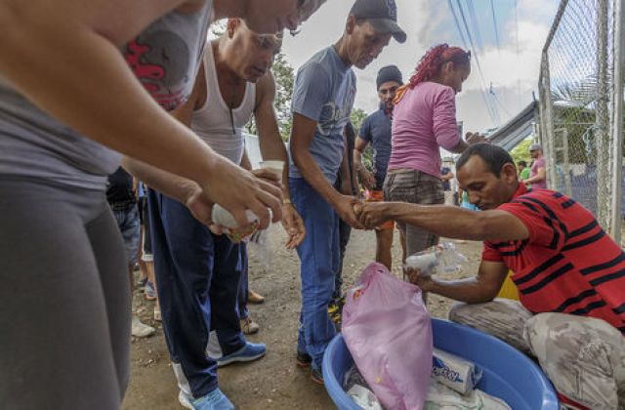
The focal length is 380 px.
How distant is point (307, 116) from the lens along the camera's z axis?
1825 mm

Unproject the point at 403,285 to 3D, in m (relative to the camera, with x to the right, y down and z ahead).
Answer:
(0.40, 0.35, 1.66)

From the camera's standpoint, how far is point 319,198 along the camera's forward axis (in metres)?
1.96

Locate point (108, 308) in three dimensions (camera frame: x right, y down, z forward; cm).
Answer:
(-42, 21, 78)

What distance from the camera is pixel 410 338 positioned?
59.1 inches

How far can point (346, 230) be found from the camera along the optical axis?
107 inches

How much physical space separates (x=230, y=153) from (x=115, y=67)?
1.27 meters

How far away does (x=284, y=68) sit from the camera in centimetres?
1520

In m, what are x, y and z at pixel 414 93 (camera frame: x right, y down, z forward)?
(0.69, -0.76, 2.58)

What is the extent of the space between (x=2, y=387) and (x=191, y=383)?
4.32ft

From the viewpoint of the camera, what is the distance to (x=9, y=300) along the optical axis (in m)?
0.51

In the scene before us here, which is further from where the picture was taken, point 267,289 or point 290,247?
point 267,289

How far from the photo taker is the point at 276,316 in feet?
9.33

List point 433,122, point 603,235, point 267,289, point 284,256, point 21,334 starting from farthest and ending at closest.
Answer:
point 284,256
point 267,289
point 433,122
point 603,235
point 21,334

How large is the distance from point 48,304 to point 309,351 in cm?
163

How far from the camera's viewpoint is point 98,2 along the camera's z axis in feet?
1.52

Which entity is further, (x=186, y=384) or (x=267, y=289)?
(x=267, y=289)

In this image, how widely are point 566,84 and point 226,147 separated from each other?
3.34 meters

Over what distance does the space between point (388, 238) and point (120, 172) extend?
6.85 ft

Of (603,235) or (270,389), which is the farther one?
(270,389)

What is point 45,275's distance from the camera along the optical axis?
0.53 meters

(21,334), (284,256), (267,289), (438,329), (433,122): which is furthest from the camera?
(284,256)

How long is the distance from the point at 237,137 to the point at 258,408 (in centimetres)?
130
